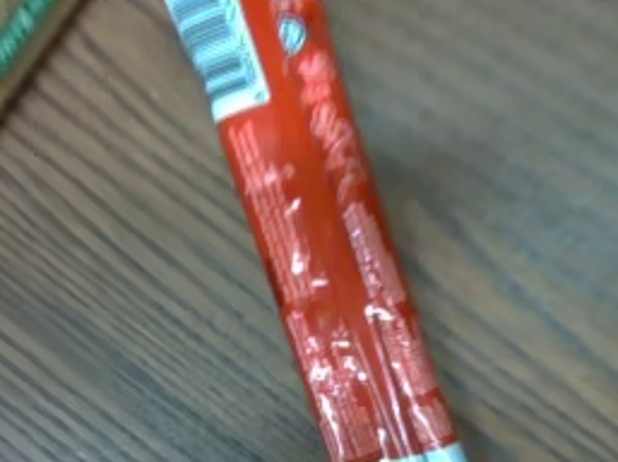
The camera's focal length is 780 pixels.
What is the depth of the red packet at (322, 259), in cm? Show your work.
Actual size ≈ 2.7 cm
Edges: (271, 278), (389, 237)
Size in the image = √((389 − 271)² + (278 − 237)²) = 125 px
Depth = focal length × actual size / size in the image = 780 × 2.7 / 125 = 16.8 cm
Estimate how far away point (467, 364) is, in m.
0.180
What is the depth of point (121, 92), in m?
0.179
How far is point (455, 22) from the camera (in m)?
0.178
